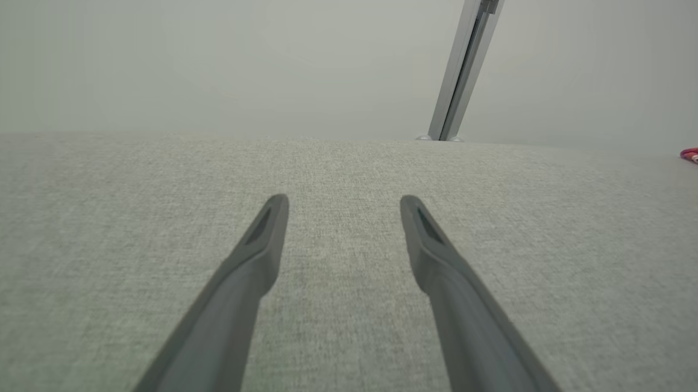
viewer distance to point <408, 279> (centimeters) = 13.1
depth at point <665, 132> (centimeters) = 65.4
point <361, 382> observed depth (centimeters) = 9.6
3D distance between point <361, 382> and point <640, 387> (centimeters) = 9.9
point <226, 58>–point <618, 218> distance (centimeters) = 53.7
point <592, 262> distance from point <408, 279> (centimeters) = 10.0
